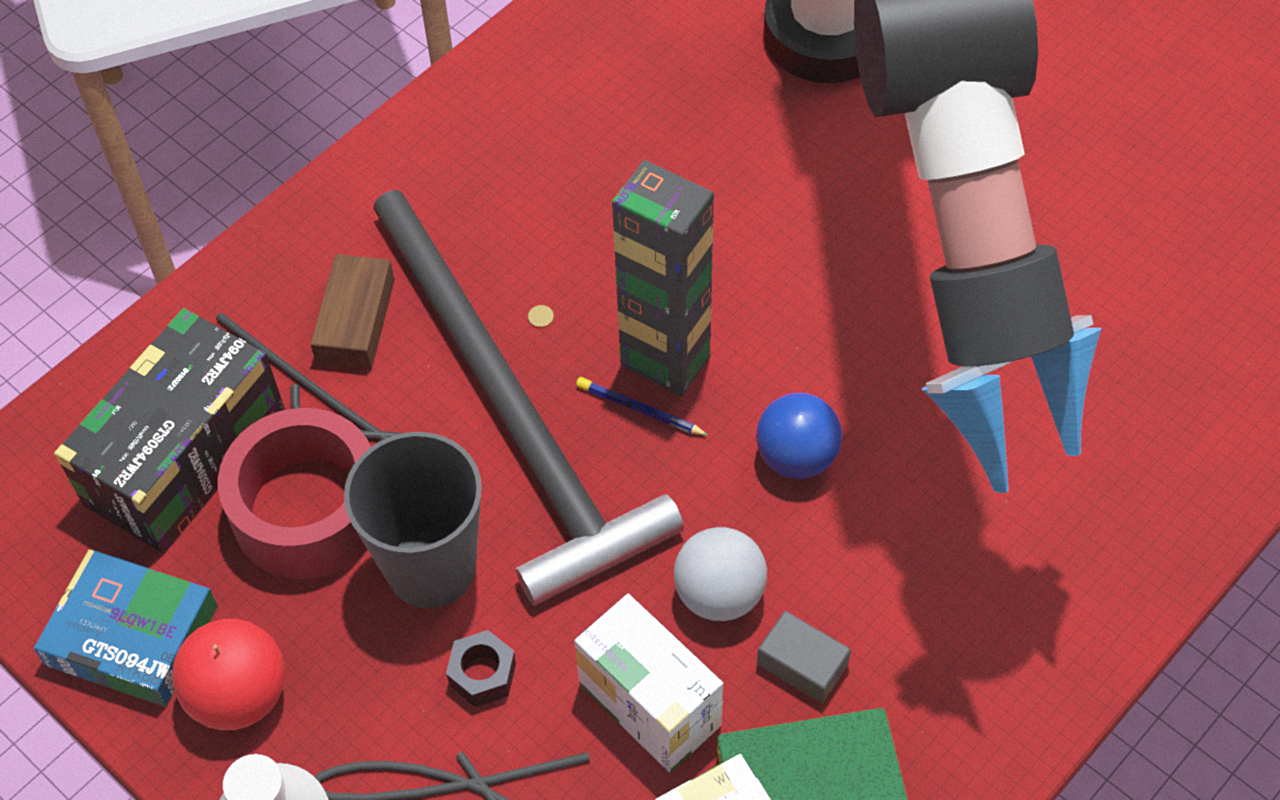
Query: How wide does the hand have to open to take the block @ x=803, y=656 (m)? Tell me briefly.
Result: To grasp the block @ x=803, y=656, the gripper must open about 0.05 meters.
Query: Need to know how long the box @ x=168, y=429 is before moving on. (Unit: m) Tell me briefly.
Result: The real-world length of the box @ x=168, y=429 comes to approximately 0.15 meters.
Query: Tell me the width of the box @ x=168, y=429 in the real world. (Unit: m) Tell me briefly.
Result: The box @ x=168, y=429 is roughly 0.09 meters across.
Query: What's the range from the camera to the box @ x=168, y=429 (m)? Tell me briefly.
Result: The box @ x=168, y=429 sits 1.25 meters from the camera.
